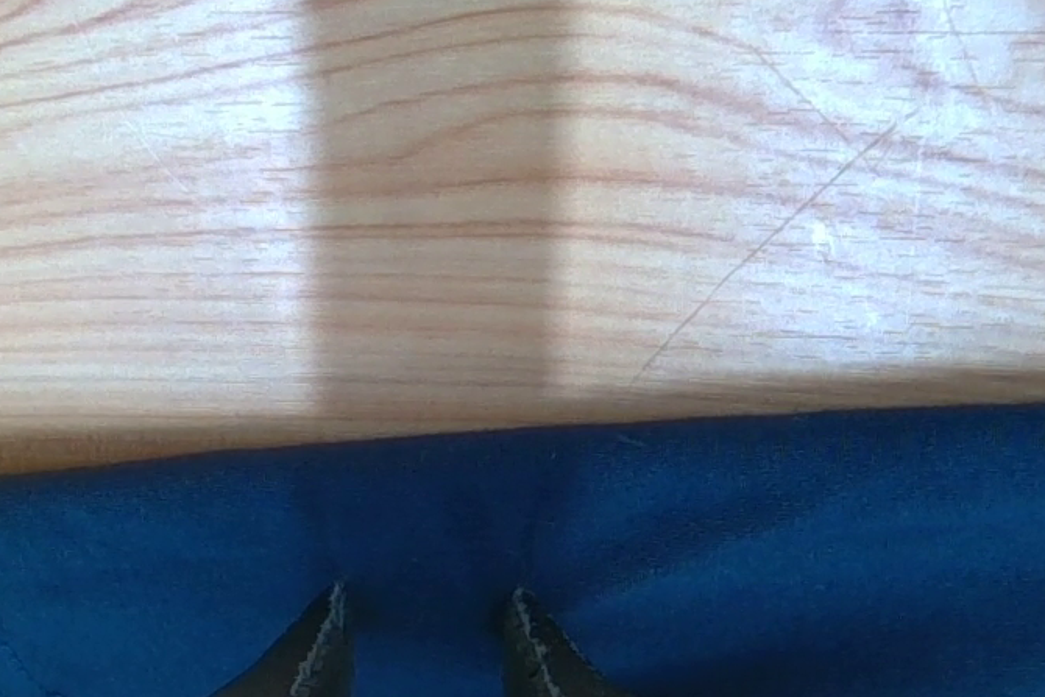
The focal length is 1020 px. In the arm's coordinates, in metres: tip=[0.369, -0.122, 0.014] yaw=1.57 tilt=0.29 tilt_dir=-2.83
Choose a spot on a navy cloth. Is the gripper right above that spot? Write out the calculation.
Navy cloth: pixel (942, 565)
Where the gripper would land: (425, 608)
Gap right in the image ≈ 0.070 m
Gap up in the image ≈ 0.014 m
Image right, in the arm's axes = (cos(yaw), sin(yaw)) = (cos(1.57), sin(1.57)) = (0.001, 1.000)
Image up, in the arm's axes = (-sin(yaw), cos(yaw)) = (-1.000, 0.001)
Move = gap right * image right + gap up * image up = 0.070 * (0.001, 1.000) + 0.014 * (-1.000, 0.001) = (-0.014, 0.070) m
Goal = tip + move = (0.369, -0.122) + (-0.014, 0.070) = (0.355, -0.052) m
Length of the move = sqrt((-0.014)^2 + 0.070^2) = 0.071 m
Lined up (within 0.02 m)? 0.071 >= 0.02, so no
